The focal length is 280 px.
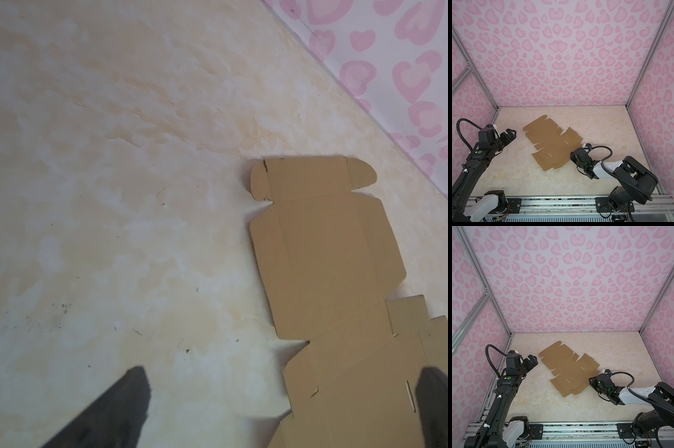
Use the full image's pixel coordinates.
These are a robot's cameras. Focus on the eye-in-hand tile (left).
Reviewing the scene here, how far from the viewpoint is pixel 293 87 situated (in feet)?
1.267

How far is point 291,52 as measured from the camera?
401mm

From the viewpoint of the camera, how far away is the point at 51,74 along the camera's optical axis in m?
0.269

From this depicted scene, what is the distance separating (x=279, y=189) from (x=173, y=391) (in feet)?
0.711

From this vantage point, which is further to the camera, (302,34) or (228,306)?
(302,34)

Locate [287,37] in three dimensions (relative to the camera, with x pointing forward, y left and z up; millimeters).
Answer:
(404, -95, 256)

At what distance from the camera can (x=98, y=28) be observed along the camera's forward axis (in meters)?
0.294

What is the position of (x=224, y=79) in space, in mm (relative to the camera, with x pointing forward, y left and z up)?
(340, -4, 160)

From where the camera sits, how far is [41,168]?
0.250 meters

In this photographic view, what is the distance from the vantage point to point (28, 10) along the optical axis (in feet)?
0.901

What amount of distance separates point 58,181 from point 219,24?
255 millimetres

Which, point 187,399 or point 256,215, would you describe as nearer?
point 187,399

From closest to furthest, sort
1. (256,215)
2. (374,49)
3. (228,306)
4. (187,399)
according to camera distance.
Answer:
(187,399)
(228,306)
(256,215)
(374,49)

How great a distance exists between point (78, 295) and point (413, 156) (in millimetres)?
569

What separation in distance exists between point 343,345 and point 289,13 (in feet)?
1.488

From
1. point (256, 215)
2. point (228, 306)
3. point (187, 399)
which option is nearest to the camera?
point (187, 399)

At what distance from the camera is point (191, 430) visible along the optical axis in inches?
9.62

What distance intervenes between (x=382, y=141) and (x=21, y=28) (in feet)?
1.543

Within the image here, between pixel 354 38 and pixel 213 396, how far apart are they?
0.480 m

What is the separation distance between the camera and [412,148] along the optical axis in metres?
0.485

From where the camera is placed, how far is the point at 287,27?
41.1 centimetres

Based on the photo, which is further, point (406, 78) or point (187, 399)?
point (406, 78)

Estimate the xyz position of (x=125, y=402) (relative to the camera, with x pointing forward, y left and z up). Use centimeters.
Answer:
(8.8, 2.7, -4.7)
